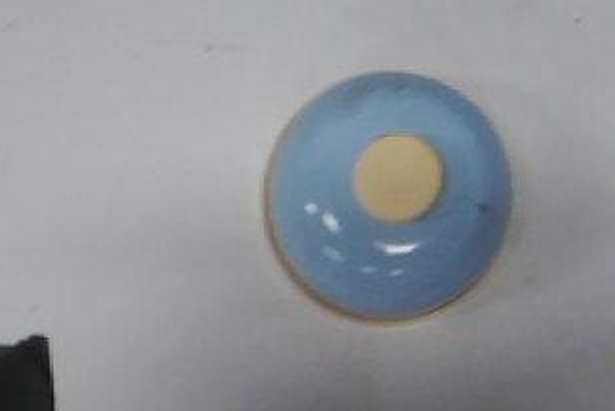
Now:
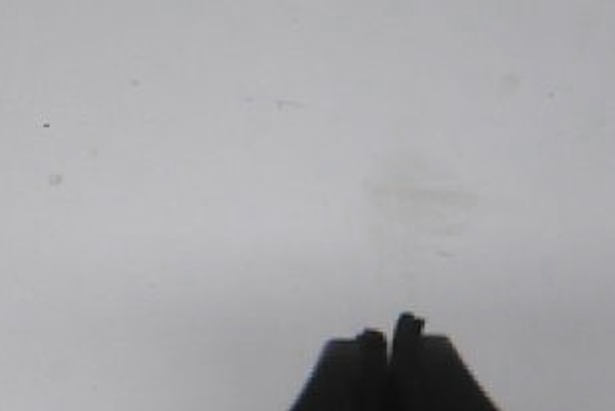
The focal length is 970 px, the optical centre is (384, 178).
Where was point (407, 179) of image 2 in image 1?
hidden
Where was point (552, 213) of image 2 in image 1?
[583, 182]
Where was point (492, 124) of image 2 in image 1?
[498, 64]
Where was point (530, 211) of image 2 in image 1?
[553, 181]
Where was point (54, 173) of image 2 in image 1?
out of view
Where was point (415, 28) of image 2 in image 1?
out of view
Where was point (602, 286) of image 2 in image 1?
out of view
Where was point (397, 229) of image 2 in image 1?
hidden
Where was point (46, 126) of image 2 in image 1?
out of view
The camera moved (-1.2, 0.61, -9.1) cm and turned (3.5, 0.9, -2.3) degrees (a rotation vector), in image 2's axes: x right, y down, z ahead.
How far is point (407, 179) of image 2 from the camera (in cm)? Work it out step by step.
In image 1: hidden, so can't triangulate
Estimated depth ≈ 34.6 cm
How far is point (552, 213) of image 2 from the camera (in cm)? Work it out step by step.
In image 1: (583, 182)
Lens distortion: small
With the camera's turn undone = (583, 182) rotated by (-3.5, -0.9, 2.3) degrees = (566, 249)
Parallax in y = 249 − 213 = 36 px
Pixels from centre = 249 − 178 = 71 px
Depth = (focal length × move down − pixels from centre × move ahead) ÷ parallax = (970 × 0.61 − 71 × (-9.1)) ÷ 36 = (591.7 − (-646.1)) ÷ 36 = 1237.8 ÷ 36 = 34.4 cm
